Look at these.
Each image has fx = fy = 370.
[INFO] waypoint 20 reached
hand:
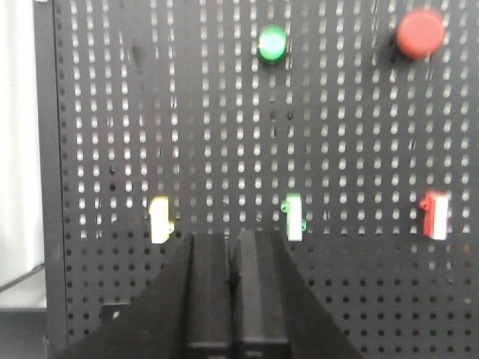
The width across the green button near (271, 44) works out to 2.5 centimeters.
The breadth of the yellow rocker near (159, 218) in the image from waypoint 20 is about 1.8 centimeters.
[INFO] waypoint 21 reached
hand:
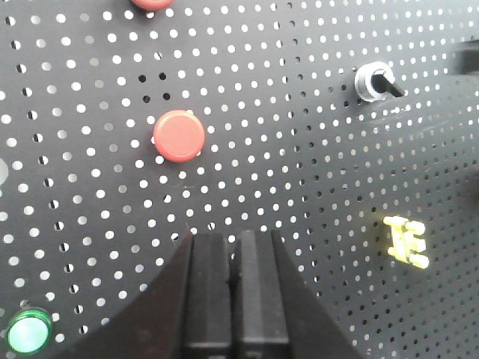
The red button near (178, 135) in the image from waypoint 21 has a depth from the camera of 27.9 centimeters.
